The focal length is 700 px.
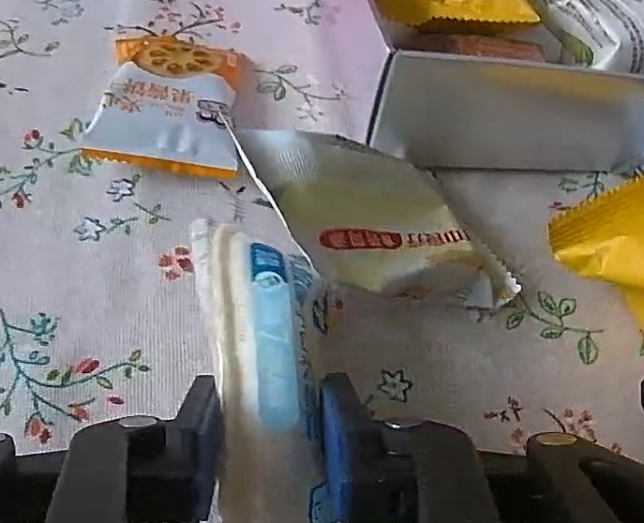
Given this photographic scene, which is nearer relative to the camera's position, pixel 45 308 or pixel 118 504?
pixel 118 504

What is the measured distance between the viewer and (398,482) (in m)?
0.097

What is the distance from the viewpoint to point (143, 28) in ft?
0.872

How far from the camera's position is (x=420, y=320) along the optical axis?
20.1 centimetres

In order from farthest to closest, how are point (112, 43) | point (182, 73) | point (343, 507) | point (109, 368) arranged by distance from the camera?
point (112, 43), point (182, 73), point (109, 368), point (343, 507)

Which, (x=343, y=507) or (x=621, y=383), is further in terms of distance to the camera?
(x=621, y=383)

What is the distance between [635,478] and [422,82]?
0.476ft

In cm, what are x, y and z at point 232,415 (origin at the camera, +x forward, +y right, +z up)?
(13.3, -1.7, -3.0)

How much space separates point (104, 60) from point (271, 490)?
188 millimetres

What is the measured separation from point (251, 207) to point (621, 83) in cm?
12.9

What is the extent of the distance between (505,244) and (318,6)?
5.54 inches

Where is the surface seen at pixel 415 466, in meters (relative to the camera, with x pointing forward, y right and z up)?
(0.094, 0.013, -0.028)

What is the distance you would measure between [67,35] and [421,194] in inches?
6.30

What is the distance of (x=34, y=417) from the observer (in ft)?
0.539

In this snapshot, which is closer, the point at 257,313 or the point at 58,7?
the point at 257,313

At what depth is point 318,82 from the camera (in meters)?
0.262

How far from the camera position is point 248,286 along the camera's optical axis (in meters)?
0.149

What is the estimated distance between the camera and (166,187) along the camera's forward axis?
0.217 m

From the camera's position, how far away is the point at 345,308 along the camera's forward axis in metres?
0.199

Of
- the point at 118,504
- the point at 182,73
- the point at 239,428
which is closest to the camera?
the point at 118,504

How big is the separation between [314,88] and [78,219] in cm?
10.4

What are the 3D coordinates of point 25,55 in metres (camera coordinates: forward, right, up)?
(0.248, -0.115, 0.080)

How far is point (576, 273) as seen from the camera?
0.210 m
